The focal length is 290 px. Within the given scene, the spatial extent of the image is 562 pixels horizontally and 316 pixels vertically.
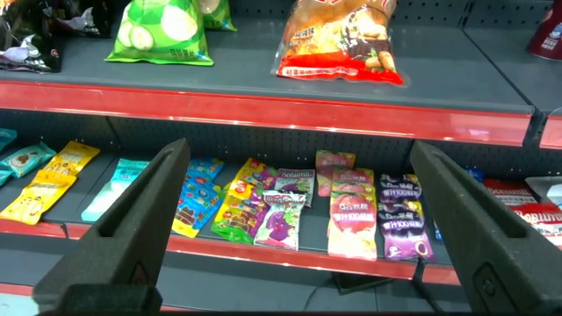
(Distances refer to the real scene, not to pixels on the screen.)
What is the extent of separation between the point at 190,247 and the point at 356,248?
38.4cm

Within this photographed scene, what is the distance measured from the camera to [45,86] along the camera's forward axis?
407 millimetres

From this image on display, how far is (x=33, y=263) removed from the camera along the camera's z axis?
3.753 ft

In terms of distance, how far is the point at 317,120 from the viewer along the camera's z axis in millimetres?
376

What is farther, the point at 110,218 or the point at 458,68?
the point at 458,68

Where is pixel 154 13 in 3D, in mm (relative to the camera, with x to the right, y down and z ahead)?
(-181, -210, 399)

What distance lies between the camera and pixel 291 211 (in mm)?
692

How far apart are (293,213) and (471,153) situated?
512 mm

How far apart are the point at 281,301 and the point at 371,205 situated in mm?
475

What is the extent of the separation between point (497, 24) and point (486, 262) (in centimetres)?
65.1

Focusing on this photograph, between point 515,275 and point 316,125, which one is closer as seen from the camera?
point 515,275

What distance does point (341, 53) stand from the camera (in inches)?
15.43

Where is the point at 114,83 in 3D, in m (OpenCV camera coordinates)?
(-0.233, -0.110, 0.392)

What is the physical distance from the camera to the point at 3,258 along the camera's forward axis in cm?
116.1

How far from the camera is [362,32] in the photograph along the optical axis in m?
0.38

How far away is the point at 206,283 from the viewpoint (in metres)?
0.97

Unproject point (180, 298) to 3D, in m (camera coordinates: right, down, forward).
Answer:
(-0.340, 0.442, 0.941)

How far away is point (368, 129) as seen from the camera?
37.4 centimetres

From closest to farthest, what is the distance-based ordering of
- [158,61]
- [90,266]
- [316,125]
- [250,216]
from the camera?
[90,266]
[316,125]
[158,61]
[250,216]

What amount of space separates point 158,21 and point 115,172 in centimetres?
52.1

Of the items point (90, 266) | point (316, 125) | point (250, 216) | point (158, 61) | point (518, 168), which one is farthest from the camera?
point (518, 168)

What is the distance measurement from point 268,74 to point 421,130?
22.2 centimetres

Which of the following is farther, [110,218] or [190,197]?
[190,197]
